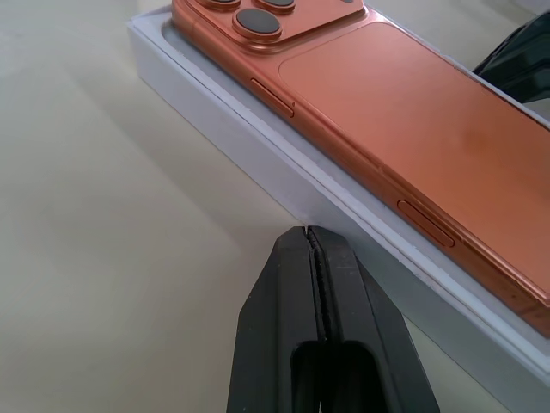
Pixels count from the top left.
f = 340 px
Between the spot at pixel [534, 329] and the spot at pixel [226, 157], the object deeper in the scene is the spot at pixel [226, 157].
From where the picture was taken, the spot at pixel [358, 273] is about 7 centimetres away.
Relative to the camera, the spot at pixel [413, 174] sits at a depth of 9 centimetres.
